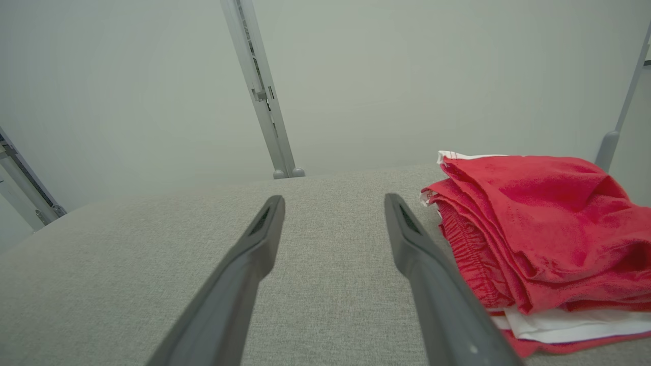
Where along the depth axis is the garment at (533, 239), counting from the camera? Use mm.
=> The garment at (533, 239) sits about 169 millimeters away.
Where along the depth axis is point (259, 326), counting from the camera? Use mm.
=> Point (259, 326) sits about 223 millimeters away.
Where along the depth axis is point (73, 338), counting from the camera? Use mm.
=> Point (73, 338) sits about 245 millimeters away.
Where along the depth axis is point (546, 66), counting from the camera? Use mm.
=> Point (546, 66) sits about 610 millimeters away.
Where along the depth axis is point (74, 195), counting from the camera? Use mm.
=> Point (74, 195) sits about 1000 millimeters away.
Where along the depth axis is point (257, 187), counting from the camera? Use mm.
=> Point (257, 187) sits about 477 millimeters away.
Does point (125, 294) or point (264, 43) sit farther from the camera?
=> I'd go with point (264, 43).
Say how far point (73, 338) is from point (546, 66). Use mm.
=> ~1010 millimeters
